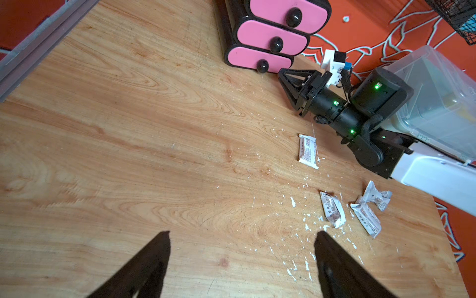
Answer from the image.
Prompt: What's the approach-axis offset to the black knob located at x=295, y=14 from the fingertips? Measure in cm.
Response: 33.1 cm more.

Prompt: What's the approach-axis offset to the white packet located at x=308, y=147 from the fingertips? Measure in cm.
Response: 29.7 cm more.

Prompt: What's the approach-axis offset to the pink drawer located at x=255, y=33 from the fingertips? Measure in cm.
Response: 35.6 cm more.

Prompt: how much do we translate the arm in the plane normal to the approach direction to target the black knob located at x=295, y=14
Measure in cm.
Response: That's 10.6 cm right and 15.4 cm up.

Prompt: Left of the end effector or right of it, where's the white packet located at x=308, y=147?
Response: Right for the white packet located at x=308, y=147.

Prompt: What's the planar correction from the current tool axis to the pink drawer located at x=255, y=33? Measure in cm.
Response: 3.3 cm right and 12.5 cm up to line up with the pink drawer located at x=255, y=33.

